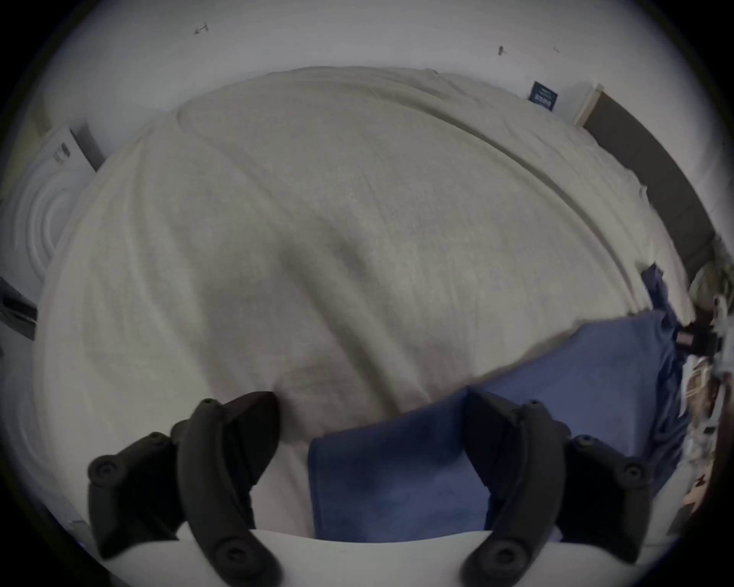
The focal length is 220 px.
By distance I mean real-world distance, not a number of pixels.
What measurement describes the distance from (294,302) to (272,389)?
0.148 ft

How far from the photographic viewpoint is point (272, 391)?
0.297 feet

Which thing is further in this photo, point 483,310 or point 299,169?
point 299,169

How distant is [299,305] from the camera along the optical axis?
10.7cm

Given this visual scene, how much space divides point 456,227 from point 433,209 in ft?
0.064

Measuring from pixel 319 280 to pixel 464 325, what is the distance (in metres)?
0.080

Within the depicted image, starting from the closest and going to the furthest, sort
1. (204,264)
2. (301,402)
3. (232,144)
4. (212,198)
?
(301,402)
(204,264)
(212,198)
(232,144)

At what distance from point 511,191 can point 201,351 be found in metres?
0.257

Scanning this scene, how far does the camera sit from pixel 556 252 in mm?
132

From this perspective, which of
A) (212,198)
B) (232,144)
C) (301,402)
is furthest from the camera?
(232,144)

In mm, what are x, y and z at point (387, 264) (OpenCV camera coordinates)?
(11, -16, 118)

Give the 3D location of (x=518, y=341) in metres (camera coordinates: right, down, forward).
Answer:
(0.087, 0.027, 0.105)

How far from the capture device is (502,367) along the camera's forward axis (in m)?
0.100

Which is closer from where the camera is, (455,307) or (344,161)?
(455,307)

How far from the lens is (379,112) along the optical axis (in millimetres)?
192

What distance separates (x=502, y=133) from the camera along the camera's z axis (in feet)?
0.675

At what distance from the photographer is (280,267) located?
0.114 m

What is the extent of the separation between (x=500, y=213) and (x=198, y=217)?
0.232 m

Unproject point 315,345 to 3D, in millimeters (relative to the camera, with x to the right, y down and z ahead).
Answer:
(-25, 25, 100)

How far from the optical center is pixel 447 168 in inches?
6.11

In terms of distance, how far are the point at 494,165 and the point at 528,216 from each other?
0.214 feet

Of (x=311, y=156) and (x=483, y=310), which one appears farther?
(x=311, y=156)

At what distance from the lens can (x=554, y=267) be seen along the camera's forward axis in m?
0.127
